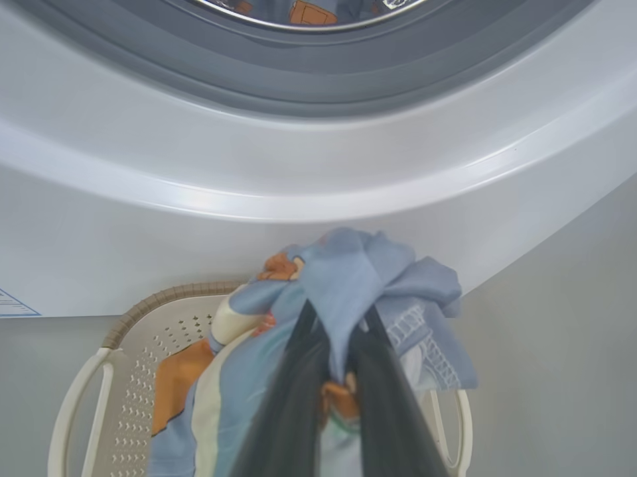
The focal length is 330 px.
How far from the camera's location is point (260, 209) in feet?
0.80

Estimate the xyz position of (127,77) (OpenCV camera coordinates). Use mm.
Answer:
(-89, -75, 155)

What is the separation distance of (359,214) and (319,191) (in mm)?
37

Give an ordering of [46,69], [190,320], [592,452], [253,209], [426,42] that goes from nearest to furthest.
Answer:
1. [46,69]
2. [426,42]
3. [253,209]
4. [190,320]
5. [592,452]

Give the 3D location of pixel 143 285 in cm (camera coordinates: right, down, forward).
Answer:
(-15.5, 4.1, 30.5)

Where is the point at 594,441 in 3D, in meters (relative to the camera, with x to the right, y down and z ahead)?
(0.397, 0.296, 0.430)

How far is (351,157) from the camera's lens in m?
0.22

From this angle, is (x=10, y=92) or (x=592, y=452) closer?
(x=10, y=92)

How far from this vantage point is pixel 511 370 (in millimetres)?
467

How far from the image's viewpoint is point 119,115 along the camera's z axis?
17.2cm

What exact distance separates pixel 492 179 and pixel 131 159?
0.783 feet

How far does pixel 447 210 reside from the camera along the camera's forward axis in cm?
25.8

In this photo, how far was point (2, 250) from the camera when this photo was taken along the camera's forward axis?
233 mm

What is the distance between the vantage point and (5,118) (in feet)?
0.53

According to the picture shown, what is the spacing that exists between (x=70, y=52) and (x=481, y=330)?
55.0 centimetres

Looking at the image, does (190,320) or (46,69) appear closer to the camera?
(46,69)

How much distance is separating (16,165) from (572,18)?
0.994ft

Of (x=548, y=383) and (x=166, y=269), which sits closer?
(x=166, y=269)

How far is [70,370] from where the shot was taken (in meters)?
0.36

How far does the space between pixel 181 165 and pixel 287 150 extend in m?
0.07

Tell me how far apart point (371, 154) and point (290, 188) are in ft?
0.21

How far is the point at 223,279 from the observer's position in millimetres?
309

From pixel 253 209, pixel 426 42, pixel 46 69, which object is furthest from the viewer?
pixel 253 209
